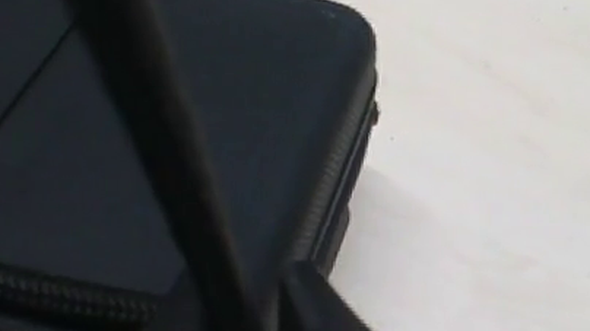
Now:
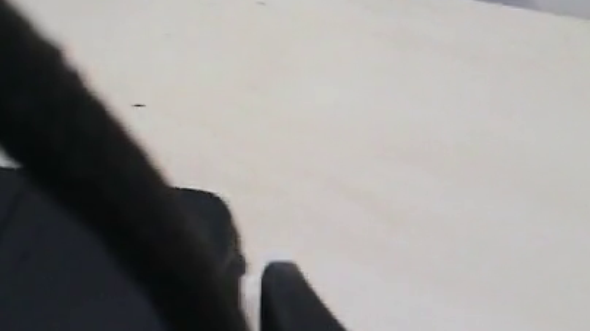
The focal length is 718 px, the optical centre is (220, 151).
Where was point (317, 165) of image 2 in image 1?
[443, 29]
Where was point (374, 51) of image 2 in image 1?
out of view
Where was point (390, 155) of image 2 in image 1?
[533, 29]
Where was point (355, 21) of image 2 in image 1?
out of view
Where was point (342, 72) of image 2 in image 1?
out of view
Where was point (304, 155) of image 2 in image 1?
[429, 16]
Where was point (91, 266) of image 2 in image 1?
[192, 64]
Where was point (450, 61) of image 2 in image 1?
out of view
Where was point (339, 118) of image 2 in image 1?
out of view
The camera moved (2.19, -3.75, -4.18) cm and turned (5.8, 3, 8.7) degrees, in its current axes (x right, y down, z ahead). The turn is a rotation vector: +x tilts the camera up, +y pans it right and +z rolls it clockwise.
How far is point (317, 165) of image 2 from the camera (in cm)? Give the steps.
In image 1: (443, 29)
Lens distortion: small
Without the rotation = (443, 29) rotated by (-5.8, -3, -8.7) degrees = (385, 75)
Disparity in y = 75 - 165 = -90 px
Pixels from centre = 75 - 151 = -76 px
Depth = (focal length * move down - pixels from centre * move ahead) / disparity = (718 * (-3.75) - (-76) * (-4.18)) / (-90) = (-2692.5 - 317.68) / (-90) = -3010.18 / (-90) = 33.4 cm
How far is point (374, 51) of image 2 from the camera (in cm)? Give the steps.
In image 1: out of view, so can't triangulate
Estimated depth ≈ 39.3 cm
